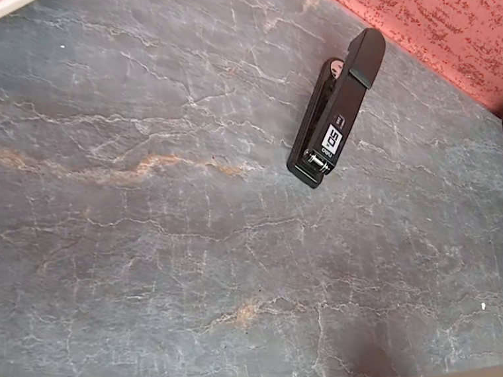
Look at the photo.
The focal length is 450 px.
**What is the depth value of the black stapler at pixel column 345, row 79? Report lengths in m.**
0.379 m.

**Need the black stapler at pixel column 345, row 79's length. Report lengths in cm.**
14.6 cm.

